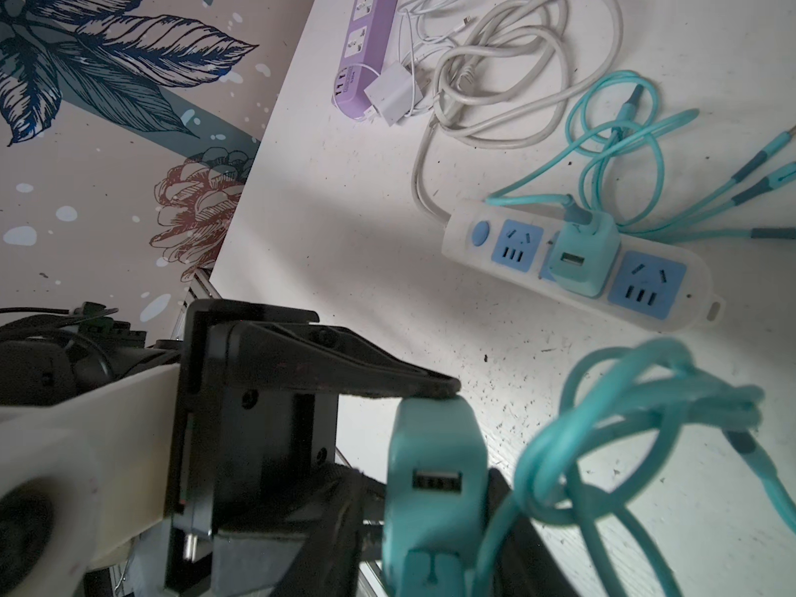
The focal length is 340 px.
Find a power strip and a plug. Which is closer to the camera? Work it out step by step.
Power strip: at (352, 83), depth: about 42.3 cm
Plug: at (581, 259), depth: about 19.2 cm
Compare the depths: 19.2 < 42.3
Closer to the camera: plug
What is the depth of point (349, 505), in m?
0.079
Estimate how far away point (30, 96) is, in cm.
45.7
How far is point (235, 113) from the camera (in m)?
0.625
